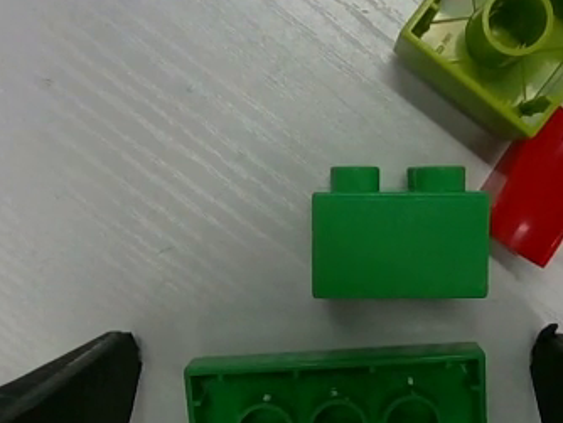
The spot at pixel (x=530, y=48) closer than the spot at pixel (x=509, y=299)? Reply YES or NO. YES
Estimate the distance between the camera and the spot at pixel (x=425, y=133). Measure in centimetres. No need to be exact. 14 centimeters
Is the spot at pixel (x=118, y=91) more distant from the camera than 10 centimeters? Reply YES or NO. YES
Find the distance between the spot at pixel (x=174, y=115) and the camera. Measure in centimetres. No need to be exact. 15 centimeters
